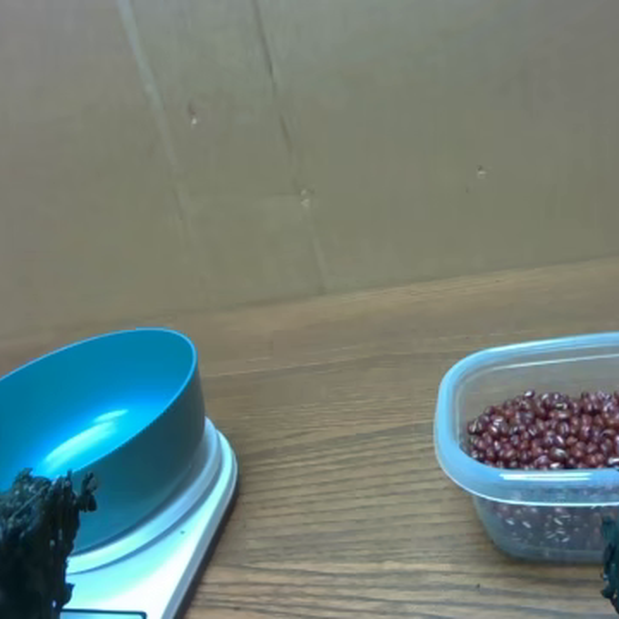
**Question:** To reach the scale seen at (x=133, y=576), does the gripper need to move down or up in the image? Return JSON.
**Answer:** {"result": "down"}

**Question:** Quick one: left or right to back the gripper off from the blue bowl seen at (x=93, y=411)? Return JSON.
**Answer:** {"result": "right"}

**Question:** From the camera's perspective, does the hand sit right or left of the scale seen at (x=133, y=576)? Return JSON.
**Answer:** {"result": "right"}

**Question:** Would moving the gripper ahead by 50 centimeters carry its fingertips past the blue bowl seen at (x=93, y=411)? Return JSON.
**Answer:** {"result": true}

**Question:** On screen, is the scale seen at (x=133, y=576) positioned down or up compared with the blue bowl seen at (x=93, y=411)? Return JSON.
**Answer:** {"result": "down"}

